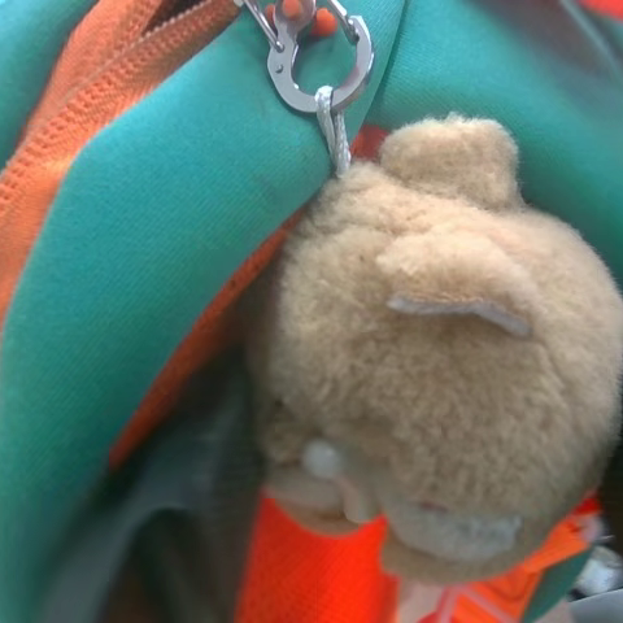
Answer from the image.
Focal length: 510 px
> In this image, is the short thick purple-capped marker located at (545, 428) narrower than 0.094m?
I can't tell, because I don't see any short thick purple-capped marker.
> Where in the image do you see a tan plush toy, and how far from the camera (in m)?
(449, 377), 0.06m
